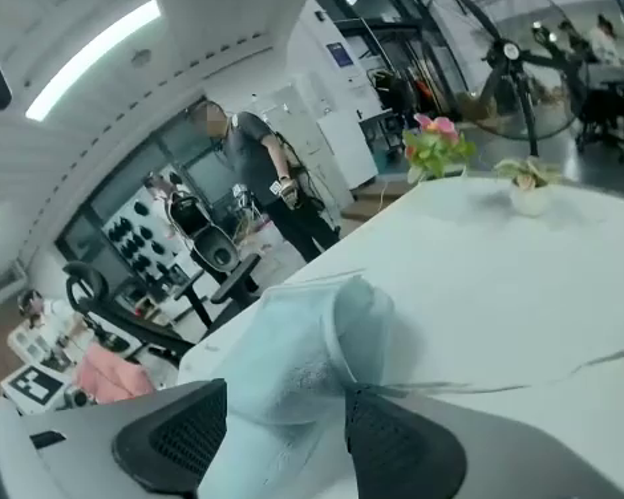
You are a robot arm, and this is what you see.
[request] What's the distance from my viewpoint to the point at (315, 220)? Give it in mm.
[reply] I'd say 1518 mm.
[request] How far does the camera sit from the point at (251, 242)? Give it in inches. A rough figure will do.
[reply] About 105 in from the camera.
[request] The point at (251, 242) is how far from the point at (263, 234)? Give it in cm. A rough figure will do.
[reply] ~20 cm
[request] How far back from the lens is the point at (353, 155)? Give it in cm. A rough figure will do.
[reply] Its depth is about 268 cm.
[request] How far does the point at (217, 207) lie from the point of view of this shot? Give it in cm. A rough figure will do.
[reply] I'd estimate 293 cm.
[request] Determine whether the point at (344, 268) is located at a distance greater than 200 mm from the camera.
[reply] yes
